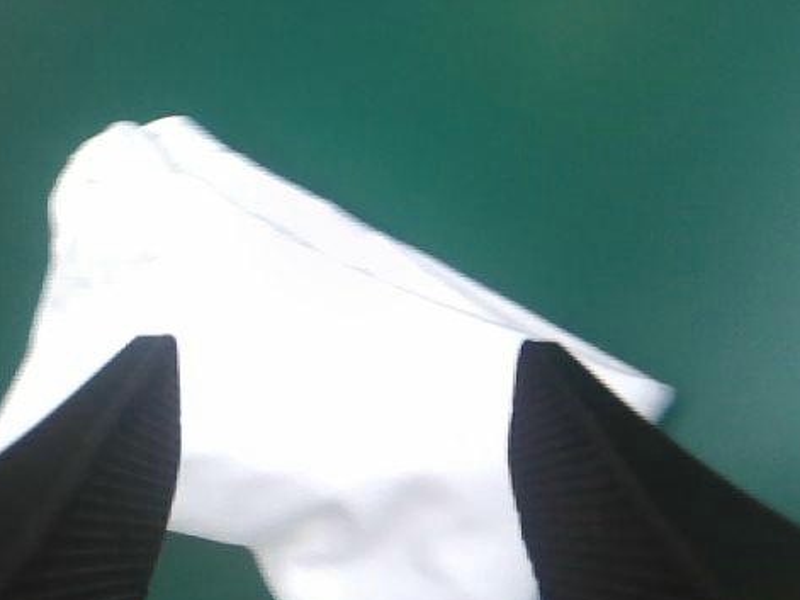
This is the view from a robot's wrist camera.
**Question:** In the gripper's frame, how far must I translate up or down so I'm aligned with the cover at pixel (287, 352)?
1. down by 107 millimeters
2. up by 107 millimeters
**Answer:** 1.

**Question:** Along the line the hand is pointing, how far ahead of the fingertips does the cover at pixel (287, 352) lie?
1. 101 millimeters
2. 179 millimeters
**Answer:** 2.

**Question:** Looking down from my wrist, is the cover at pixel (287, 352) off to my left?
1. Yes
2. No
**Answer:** 1.

